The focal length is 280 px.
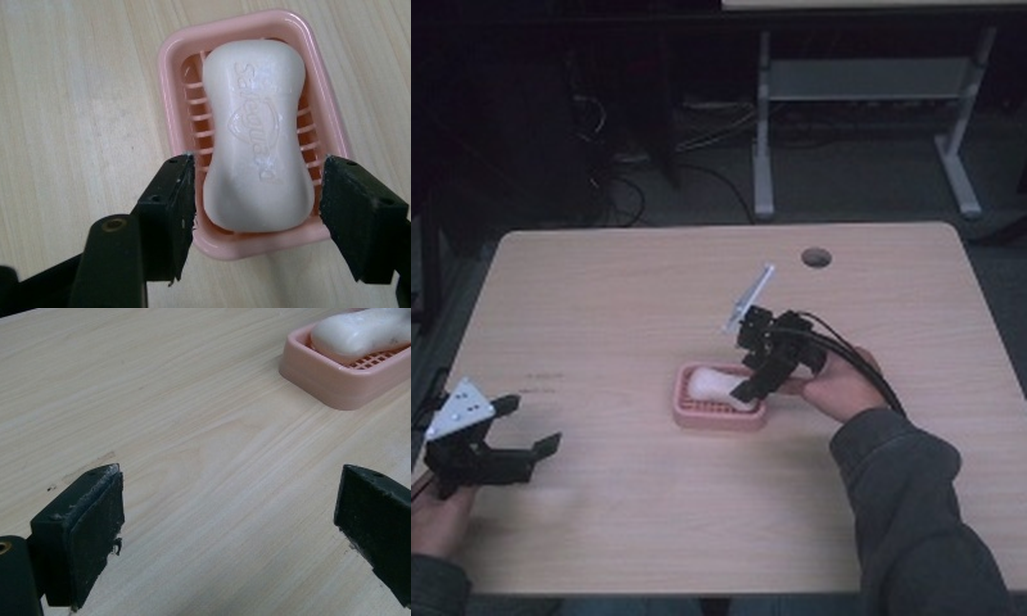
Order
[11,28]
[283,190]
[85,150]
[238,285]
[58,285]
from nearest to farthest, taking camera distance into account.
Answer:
[58,285]
[283,190]
[238,285]
[85,150]
[11,28]

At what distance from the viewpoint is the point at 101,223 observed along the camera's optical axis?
6.9 cm

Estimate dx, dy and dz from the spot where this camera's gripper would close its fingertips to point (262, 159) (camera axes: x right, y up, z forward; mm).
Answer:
(5, 4, 6)

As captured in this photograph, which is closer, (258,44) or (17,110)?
(258,44)

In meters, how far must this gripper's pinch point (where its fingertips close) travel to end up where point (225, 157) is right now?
0.01

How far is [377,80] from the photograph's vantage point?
16.4 cm

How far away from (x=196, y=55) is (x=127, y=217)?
106 millimetres

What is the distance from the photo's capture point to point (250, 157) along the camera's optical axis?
0.12 meters

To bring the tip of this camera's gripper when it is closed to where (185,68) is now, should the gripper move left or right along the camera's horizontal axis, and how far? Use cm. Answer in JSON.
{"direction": "left", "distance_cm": 2.9}

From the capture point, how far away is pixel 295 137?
0.395ft

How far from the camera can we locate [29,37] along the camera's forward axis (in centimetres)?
20.2

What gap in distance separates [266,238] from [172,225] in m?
0.07

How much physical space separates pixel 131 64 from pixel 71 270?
0.15 metres

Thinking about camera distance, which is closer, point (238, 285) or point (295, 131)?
point (295, 131)

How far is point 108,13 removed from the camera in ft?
0.65

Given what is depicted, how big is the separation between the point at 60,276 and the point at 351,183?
0.08m

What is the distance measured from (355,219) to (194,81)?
106 mm

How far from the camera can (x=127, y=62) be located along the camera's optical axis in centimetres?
18.9

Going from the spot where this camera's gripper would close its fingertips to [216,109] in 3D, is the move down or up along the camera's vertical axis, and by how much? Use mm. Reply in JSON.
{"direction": "up", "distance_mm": 27}

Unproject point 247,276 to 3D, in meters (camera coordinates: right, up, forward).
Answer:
(0.024, -0.069, 0.155)

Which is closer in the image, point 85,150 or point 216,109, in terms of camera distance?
point 216,109

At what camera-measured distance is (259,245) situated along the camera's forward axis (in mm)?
126

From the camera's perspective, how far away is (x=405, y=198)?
15.1 cm

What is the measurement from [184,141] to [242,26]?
69 millimetres

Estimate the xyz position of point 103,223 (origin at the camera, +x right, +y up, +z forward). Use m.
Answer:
(-0.024, -0.017, 0.069)

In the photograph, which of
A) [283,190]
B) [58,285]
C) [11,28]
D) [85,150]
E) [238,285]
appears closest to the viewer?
[58,285]

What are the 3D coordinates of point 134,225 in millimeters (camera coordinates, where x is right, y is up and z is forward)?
(-17, -17, 67)
